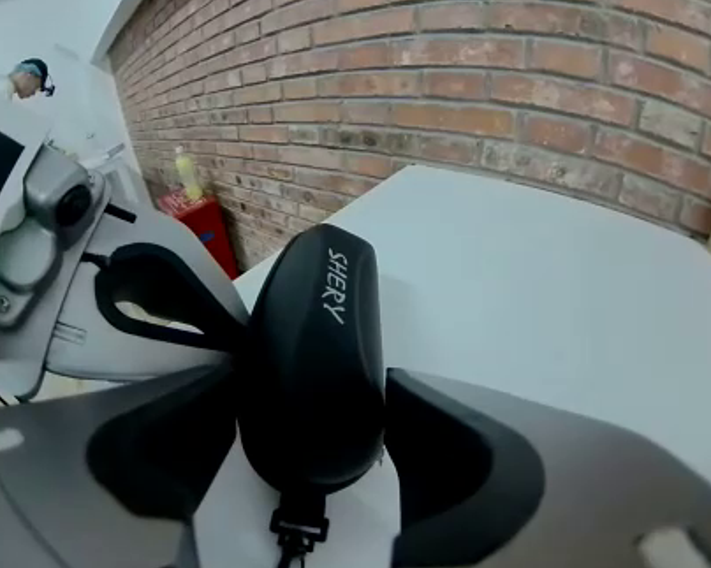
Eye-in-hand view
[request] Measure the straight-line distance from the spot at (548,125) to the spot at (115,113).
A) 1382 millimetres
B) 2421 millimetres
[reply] B
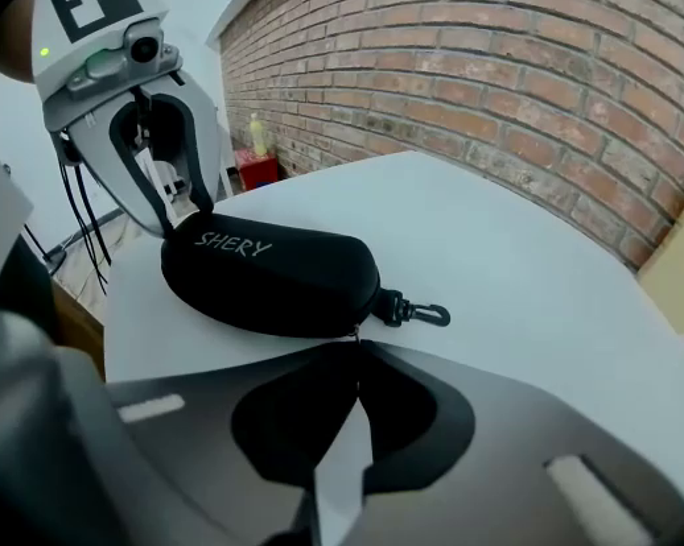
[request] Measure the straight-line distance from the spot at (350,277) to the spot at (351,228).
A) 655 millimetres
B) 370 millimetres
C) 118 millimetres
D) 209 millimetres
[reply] C
